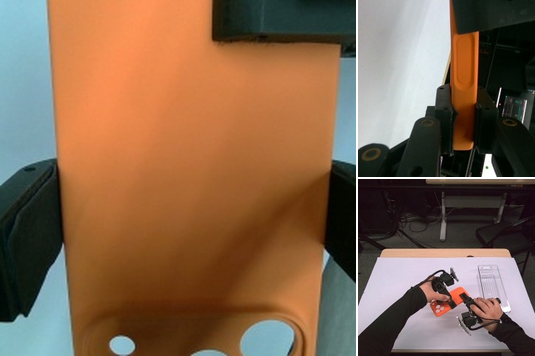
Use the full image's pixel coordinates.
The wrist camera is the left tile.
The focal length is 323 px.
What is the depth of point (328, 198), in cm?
8.7
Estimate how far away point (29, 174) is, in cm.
8.4
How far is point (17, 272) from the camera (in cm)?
6.9
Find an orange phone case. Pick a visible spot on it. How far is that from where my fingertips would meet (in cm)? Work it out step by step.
Where the fingertips would meet: pixel (199, 184), depth ≈ 11.2 cm
Orange phone case: pixel (190, 184), depth ≈ 8.4 cm
Forward = object depth - fingertip depth = 8.4 - 11.2 = -2.8 cm
Right of the fingertips ≈ -0.5 cm
Down from the fingertips ≈ 0.0 cm
Total distance = √(forward² + right² + down²) = √((-2.8)² + (-0.5)² + 0.0²) = 2.8 cm
